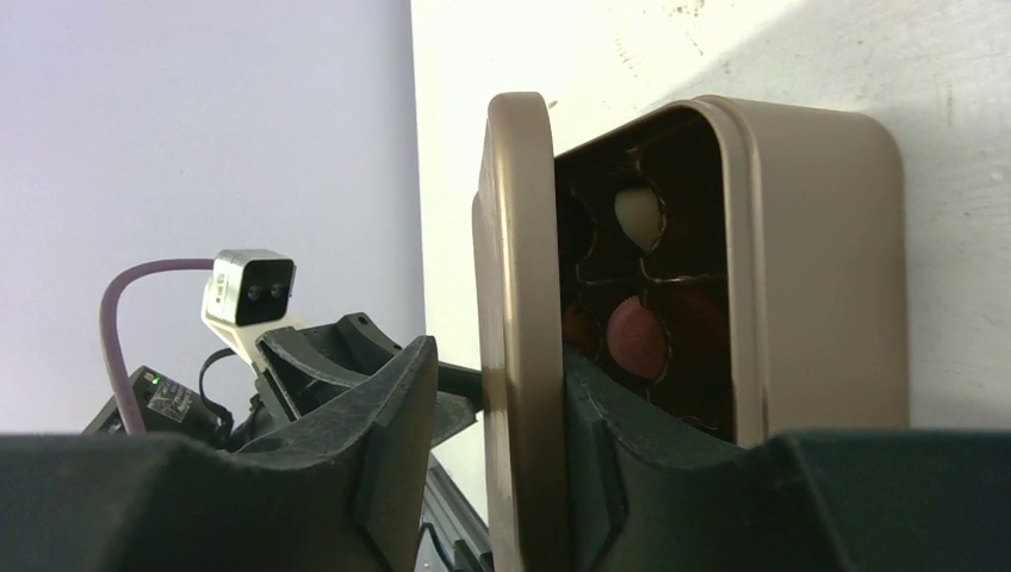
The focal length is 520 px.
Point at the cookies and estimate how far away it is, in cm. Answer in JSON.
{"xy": [638, 333], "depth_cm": 18.5}
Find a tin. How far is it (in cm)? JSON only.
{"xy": [823, 262], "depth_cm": 12.9}
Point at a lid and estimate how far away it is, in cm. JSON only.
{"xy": [513, 237], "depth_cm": 11.3}
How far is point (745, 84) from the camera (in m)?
0.186
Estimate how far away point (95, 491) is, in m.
0.031
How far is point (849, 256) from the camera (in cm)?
13.2
